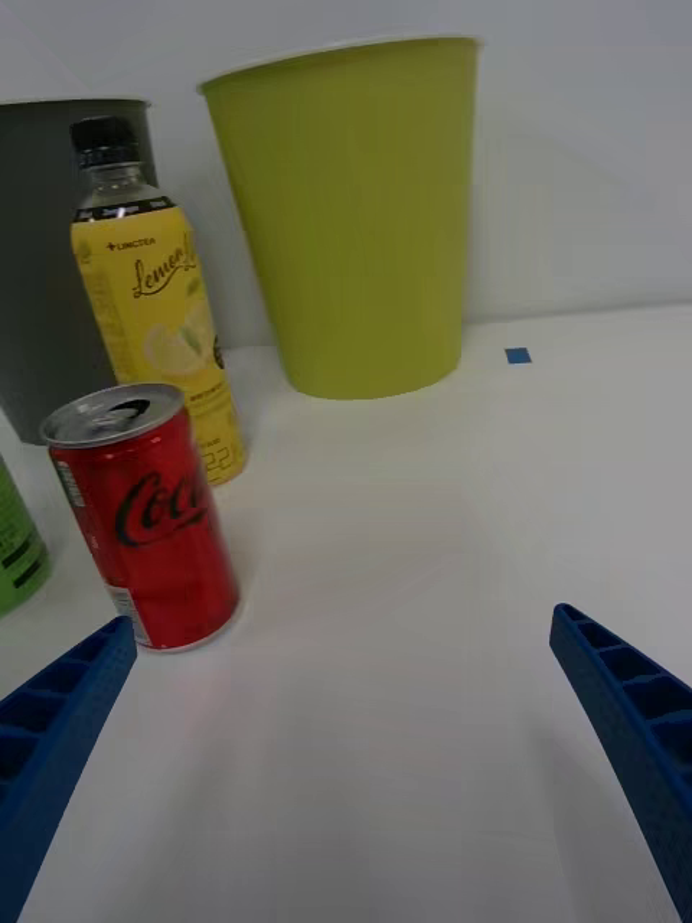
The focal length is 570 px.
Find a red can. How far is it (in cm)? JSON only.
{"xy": [142, 519], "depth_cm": 20.5}
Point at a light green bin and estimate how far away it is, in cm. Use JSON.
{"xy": [361, 217], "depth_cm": 38.1}
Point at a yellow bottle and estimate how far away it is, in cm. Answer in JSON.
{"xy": [157, 330], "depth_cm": 30.6}
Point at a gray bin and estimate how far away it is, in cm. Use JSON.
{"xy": [43, 274], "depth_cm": 38.2}
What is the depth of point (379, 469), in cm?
35.8
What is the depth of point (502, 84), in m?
0.486
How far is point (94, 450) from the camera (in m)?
0.190
